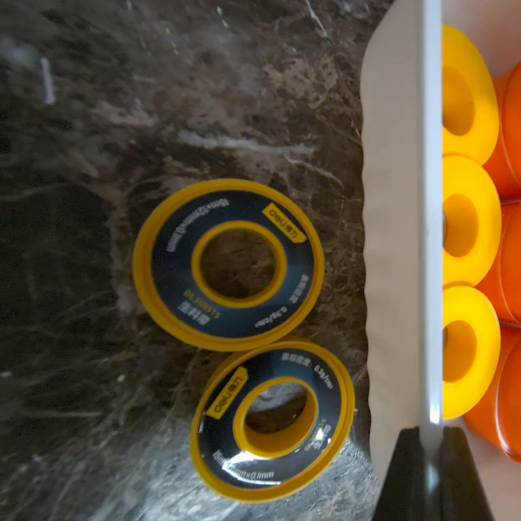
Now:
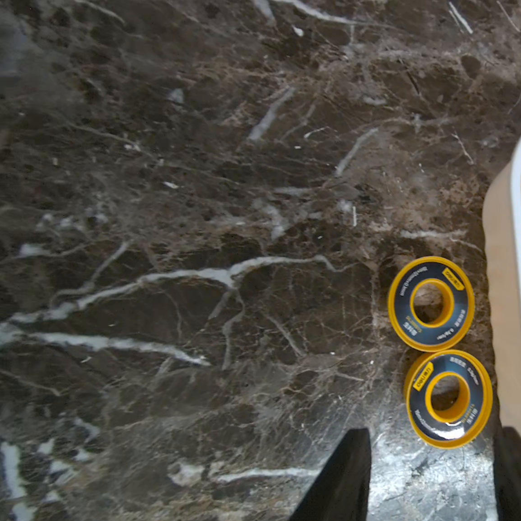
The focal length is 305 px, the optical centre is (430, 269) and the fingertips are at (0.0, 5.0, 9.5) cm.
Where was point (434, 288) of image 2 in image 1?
[256, 239]
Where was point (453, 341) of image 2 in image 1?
[286, 328]
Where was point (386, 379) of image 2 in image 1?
[160, 403]
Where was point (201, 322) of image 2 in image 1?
out of view
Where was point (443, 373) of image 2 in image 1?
[268, 382]
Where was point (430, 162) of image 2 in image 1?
[242, 11]
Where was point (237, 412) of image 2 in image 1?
out of view
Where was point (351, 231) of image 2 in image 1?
[42, 115]
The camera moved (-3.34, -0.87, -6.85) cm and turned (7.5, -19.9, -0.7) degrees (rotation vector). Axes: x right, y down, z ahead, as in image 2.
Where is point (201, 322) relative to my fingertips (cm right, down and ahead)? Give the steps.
Match in image 1: out of view, so can't triangulate
Depth by eye ≈ 17.4 cm
Right of the camera ≈ -13.1 cm
Down from the camera ≈ 2.8 cm
Offset = (right, down, depth) − fingertips = (-13.1, 2.8, 17.4) − (0.0, 5.0, 9.5) = (-13.1, -2.2, 7.9) cm
Would closing now pinch that exact spot? no
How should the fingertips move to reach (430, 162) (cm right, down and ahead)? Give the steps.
Match in image 1: (242, 11)
Lens distortion: small
Without the rotation = (242, 11) rotated by (-7.5, 19.9, 0.7) degrees = (378, 97)
Disparity in y = 97 − 162 = -65 px
Pixels from centre = 97 − 269 = -172 px
Depth = (focal length × move down − pixels from centre × move ahead) / disparity = (305 × (-0.87) − (-172) × (-6.85)) / (-65) = (-265.35 − 1178.2) / (-65) = -1443.55 / (-65) = 22.2 cm
Right of the camera ≈ 0.0 cm
Down from the camera ≈ -7.3 cm
Offset = (right, down, depth) − fingertips = (0.0, -7.3, 22.2) − (0.0, 5.0, 9.5) = (0.0, -12.3, 12.7) cm
Would closing now pinch that exact spot? no
